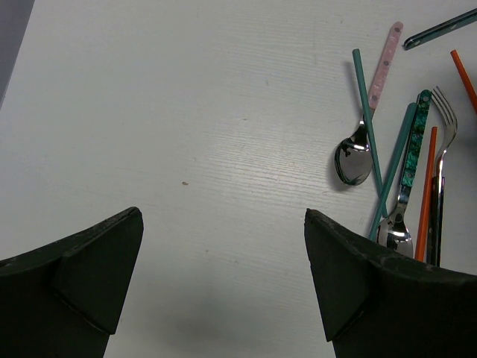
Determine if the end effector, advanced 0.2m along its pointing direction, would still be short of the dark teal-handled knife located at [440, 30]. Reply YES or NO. YES.
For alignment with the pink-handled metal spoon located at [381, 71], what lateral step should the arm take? 0.175m right.
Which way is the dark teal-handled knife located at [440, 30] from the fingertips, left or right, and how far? 0.244m right.
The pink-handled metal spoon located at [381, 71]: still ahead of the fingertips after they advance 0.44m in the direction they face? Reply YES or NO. NO.
